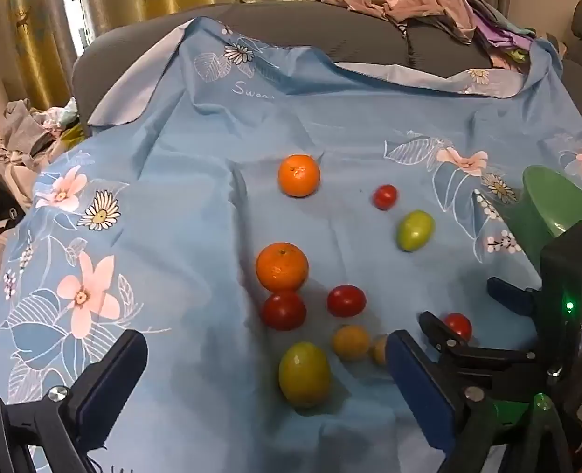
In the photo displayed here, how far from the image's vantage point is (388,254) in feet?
0.856

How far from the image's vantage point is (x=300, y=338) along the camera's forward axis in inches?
8.04

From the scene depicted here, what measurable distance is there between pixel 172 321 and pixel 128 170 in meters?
0.235

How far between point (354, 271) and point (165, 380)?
179 mm

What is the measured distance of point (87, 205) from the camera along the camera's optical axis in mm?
296

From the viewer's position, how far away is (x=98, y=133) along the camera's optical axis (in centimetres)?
43.7

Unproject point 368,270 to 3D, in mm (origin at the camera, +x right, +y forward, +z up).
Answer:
(70, 249, -30)

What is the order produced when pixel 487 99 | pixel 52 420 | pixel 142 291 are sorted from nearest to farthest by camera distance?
pixel 52 420
pixel 142 291
pixel 487 99

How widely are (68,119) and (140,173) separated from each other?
14.39 inches

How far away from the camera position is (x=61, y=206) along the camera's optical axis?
292mm

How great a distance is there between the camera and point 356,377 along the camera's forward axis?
18.3 cm

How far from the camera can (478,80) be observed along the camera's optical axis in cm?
49.8

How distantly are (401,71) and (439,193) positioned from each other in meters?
0.382

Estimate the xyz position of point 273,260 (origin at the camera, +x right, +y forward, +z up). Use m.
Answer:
(-0.013, 0.216, -0.018)

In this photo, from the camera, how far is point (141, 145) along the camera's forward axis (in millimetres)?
362

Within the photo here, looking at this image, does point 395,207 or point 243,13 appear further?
point 243,13

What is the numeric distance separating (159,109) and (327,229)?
371 millimetres

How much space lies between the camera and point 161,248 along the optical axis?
0.253 m

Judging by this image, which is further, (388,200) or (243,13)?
(243,13)

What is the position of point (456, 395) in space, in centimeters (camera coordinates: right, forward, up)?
(5.0, 6.4, -4.5)

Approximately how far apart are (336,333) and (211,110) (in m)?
0.394

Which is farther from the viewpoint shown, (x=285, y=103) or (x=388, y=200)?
(x=285, y=103)

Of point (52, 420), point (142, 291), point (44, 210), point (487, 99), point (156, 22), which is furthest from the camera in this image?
point (487, 99)
